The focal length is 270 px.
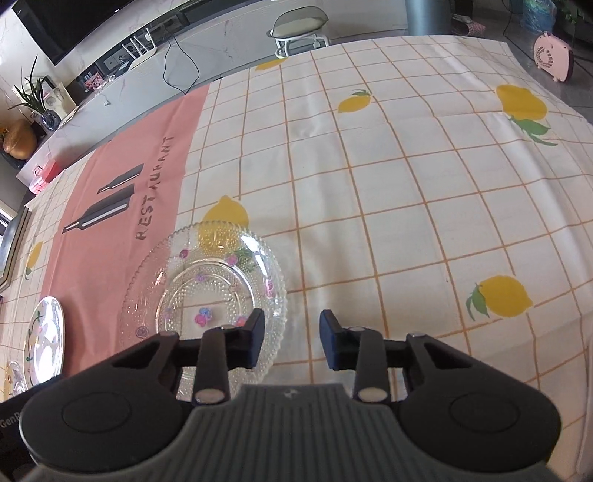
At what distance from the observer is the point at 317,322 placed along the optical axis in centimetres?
17.0

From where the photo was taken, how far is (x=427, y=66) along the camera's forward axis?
0.855 feet

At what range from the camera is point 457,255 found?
0.161 metres

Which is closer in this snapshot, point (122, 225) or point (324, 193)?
point (324, 193)

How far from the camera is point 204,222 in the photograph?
23.1cm

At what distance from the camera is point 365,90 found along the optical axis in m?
0.262

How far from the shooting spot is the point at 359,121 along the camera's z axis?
24.0 centimetres

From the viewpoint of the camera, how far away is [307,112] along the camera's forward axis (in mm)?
267

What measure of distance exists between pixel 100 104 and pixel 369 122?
1.780 m

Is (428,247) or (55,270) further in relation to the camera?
(55,270)

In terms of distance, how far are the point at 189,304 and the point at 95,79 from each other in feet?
6.656

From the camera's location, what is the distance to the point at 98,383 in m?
0.051

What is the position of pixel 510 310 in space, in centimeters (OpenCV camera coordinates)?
(13.9, 3.9, 13.4)

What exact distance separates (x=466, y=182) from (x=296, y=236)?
0.462 feet

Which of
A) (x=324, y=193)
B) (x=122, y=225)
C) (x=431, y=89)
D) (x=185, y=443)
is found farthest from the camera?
(x=122, y=225)

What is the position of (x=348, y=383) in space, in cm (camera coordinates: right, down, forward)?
(3.2, 7.5, 14.3)

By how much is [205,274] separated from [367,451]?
0.190m

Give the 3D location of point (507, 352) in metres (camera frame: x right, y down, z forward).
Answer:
(0.133, 0.063, 0.124)

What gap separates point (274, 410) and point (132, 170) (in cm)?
37.5

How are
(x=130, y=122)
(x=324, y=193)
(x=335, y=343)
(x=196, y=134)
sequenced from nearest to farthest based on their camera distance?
(x=335, y=343)
(x=324, y=193)
(x=196, y=134)
(x=130, y=122)

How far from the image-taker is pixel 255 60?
1235 mm
